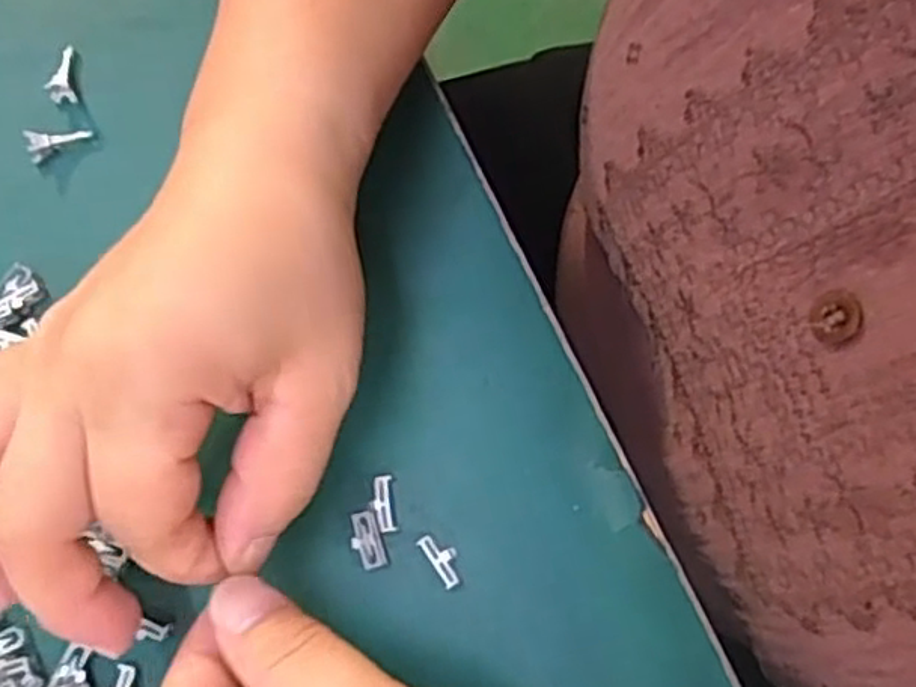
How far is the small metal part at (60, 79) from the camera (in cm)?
30.0
